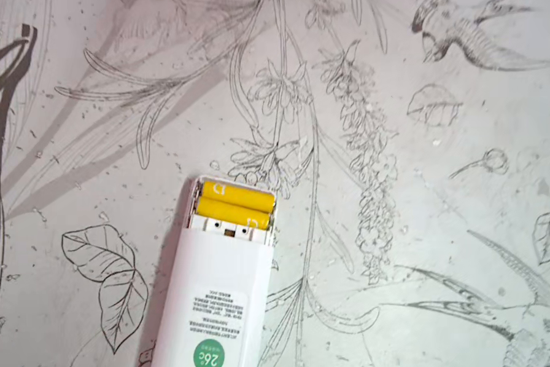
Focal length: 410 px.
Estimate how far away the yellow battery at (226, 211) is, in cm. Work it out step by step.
True size ≈ 4.3 cm
Endpoints: (197, 204), (269, 223)
Apparent size = √((269 − 197)² + (223 − 204)²) = 74 px
Distance = focal length × true size ÷ apparent size = 410 × 4.3 ÷ 74 = 23.8 cm
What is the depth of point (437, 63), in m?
0.328
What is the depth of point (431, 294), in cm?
26.6
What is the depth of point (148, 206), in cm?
24.5
